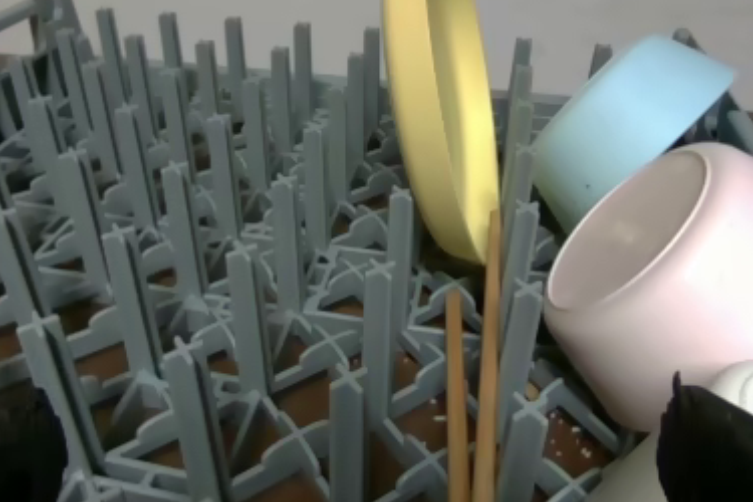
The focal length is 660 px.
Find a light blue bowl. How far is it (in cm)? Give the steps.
Location: (657, 85)
Edge pixels: (543, 194), (696, 50)
Apparent size = √((696 − 543)² + (194 − 50)²) = 210 px
True size ≈ 10.2 cm
Depth = focal length × true size ÷ apparent size = 660 × 10.2 ÷ 210 = 32.1 cm
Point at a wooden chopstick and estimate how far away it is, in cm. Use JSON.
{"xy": [456, 382], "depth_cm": 25.7}
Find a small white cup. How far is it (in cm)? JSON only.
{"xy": [701, 276], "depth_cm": 20.9}
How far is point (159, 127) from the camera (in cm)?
46.9
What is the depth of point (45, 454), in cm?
9.0
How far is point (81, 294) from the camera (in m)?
0.34
